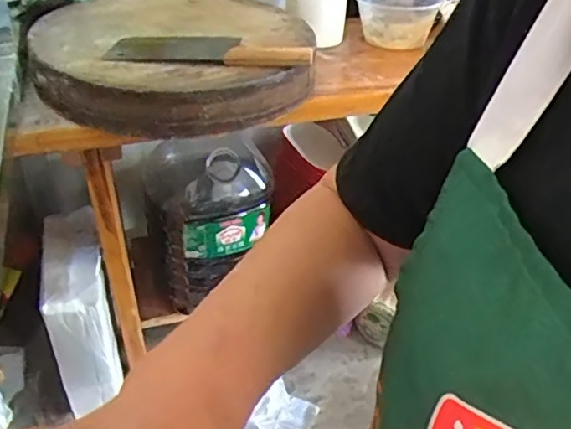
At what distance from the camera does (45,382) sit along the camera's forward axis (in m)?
1.024

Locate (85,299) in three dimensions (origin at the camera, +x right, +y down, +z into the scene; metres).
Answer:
(-0.307, 0.131, 0.894)

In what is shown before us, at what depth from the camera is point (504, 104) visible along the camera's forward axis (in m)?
0.220

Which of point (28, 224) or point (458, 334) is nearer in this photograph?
point (458, 334)

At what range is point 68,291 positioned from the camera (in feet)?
3.000

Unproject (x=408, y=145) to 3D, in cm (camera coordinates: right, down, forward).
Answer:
(6.5, -3.7, 30.4)

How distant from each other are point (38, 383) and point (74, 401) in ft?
0.273

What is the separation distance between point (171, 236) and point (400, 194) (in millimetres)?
901

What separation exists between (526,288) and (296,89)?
714 millimetres

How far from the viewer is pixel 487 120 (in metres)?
0.227

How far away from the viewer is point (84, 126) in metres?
0.776

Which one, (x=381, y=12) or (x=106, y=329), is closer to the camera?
(x=106, y=329)

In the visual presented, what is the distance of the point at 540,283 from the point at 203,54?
2.396 ft

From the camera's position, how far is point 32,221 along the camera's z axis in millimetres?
1260

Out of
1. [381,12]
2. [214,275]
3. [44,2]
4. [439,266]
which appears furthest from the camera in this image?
[214,275]

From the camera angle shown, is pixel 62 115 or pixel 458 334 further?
pixel 62 115

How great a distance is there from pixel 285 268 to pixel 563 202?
0.145m

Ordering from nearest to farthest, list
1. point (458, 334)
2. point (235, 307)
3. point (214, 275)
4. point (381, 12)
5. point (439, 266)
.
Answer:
point (458, 334) → point (439, 266) → point (235, 307) → point (381, 12) → point (214, 275)

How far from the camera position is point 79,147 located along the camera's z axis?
0.814 m

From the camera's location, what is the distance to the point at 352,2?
113.4cm

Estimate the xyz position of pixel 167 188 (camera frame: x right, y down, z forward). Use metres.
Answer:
(-0.235, -0.051, 1.153)

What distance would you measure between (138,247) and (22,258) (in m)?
0.258

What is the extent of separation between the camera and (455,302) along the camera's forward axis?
21.1 centimetres
